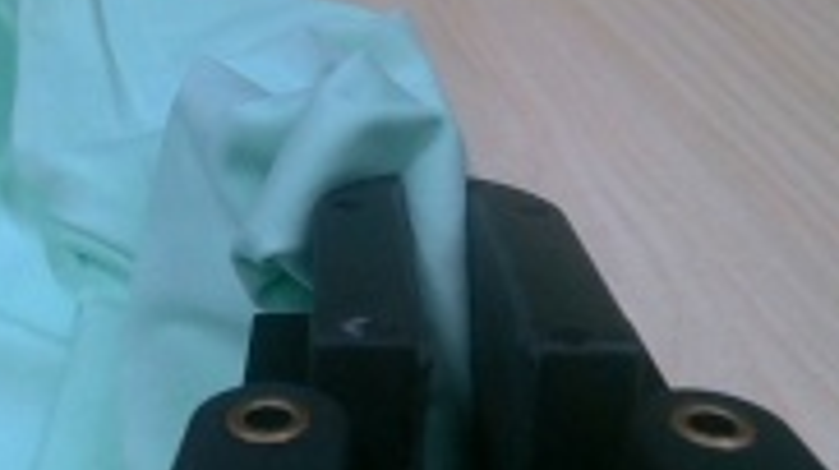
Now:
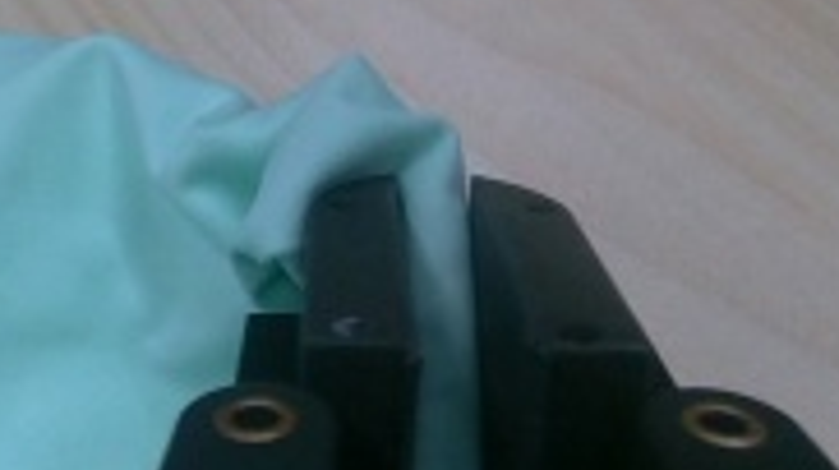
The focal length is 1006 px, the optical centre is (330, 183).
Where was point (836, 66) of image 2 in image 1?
out of view
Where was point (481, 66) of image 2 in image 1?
out of view
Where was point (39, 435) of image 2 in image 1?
out of view
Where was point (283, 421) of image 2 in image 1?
on the gripper
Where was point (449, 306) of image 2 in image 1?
moved
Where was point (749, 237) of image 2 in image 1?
out of view
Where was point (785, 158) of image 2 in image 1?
out of view
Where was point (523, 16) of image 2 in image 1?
out of view
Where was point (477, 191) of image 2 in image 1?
on the gripper
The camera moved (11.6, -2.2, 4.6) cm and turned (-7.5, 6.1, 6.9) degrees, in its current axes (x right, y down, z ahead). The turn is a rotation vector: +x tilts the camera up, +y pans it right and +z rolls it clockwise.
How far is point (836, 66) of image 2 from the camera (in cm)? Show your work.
Match in image 1: out of view, so can't triangulate
Depth by eye ~ 15.4 cm
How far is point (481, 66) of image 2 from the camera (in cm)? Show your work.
Match in image 1: out of view, so can't triangulate
Depth by eye ~ 15.4 cm
